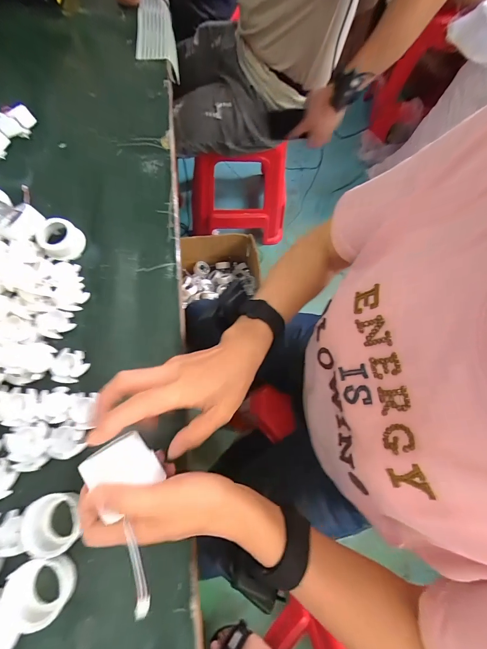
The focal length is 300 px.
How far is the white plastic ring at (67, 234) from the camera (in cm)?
42.3
